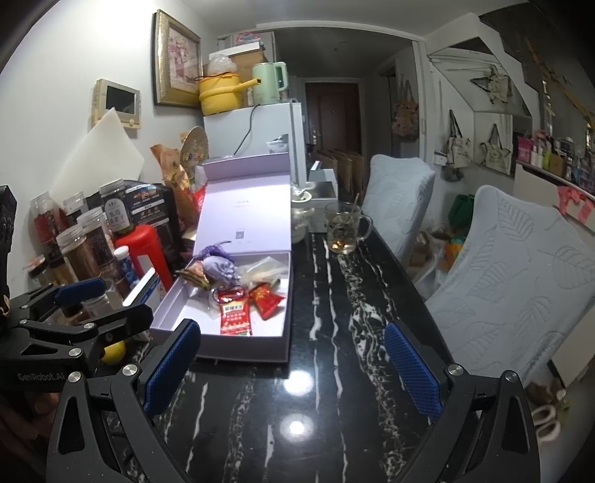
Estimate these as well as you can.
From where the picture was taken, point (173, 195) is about 19 inches away.
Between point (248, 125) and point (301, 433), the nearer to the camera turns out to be point (301, 433).
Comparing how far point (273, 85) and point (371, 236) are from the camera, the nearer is point (371, 236).
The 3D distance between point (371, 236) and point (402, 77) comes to 88 inches.
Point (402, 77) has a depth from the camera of 64 inches.
